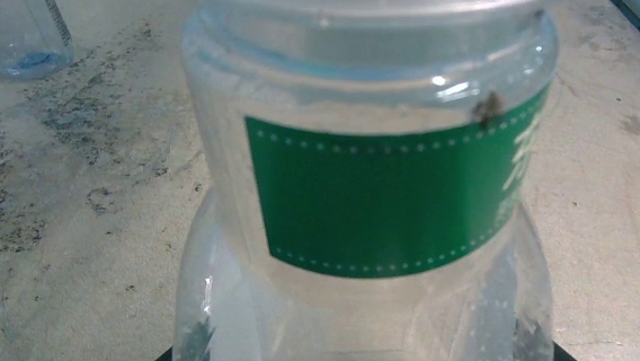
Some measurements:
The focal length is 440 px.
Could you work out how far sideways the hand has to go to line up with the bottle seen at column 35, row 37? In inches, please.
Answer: 8.9 inches to the left
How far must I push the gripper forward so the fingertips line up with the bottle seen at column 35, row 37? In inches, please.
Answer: 9.3 inches
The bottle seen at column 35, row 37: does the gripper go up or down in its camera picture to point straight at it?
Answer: up
